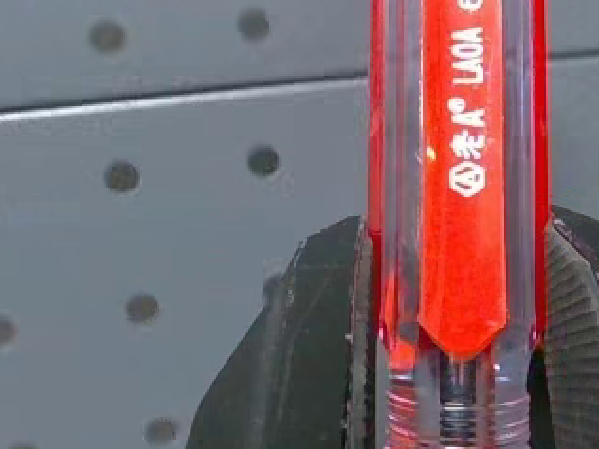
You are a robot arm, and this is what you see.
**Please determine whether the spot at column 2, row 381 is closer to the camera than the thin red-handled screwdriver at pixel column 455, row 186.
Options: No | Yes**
No

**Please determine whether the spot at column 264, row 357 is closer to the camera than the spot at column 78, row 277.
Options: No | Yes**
Yes

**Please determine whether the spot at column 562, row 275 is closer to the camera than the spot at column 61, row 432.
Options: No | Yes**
Yes

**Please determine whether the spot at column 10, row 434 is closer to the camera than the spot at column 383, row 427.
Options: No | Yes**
No

